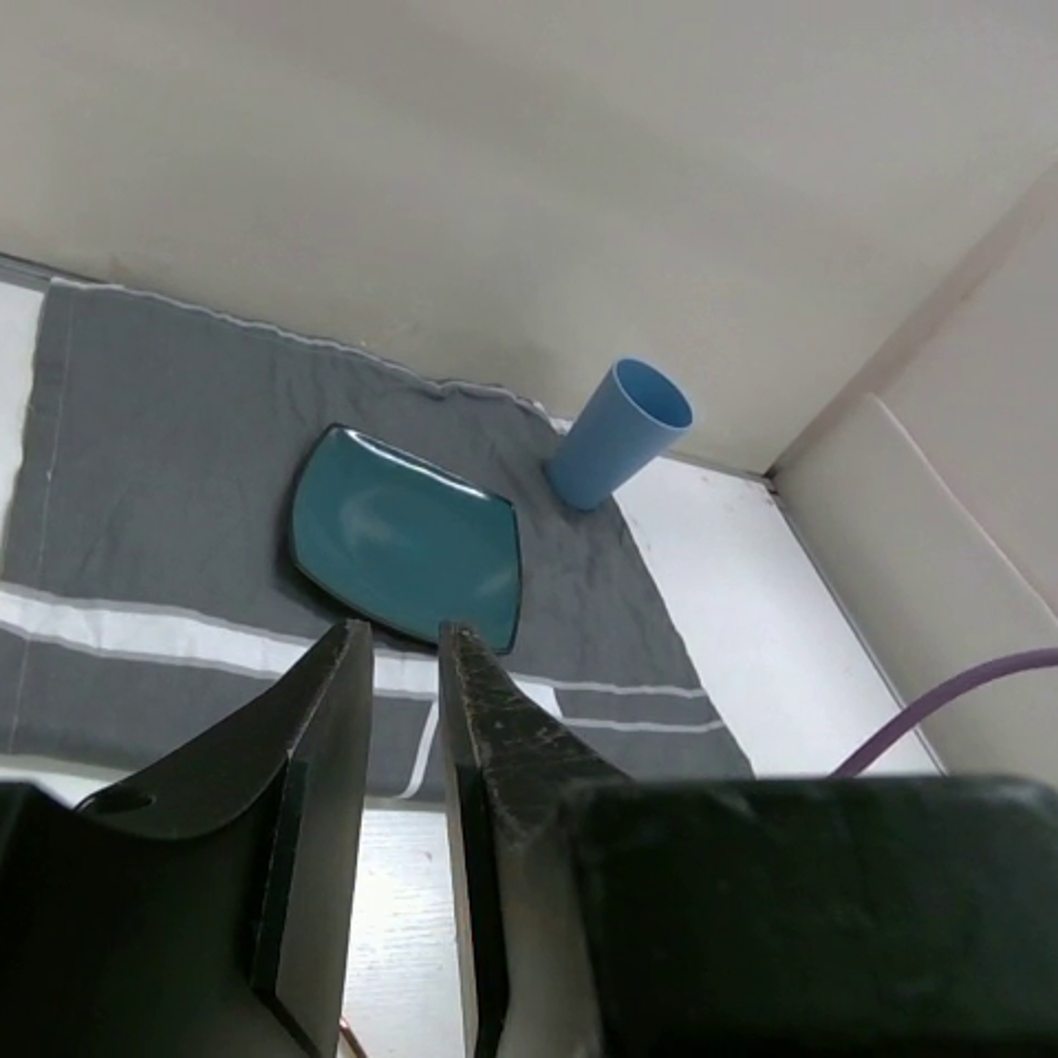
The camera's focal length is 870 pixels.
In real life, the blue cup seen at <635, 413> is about 14.0 cm long.
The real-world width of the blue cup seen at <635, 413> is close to 7.0 cm.
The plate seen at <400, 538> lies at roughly 63.2 cm from the camera.
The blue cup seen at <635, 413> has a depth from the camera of 71.1 cm.
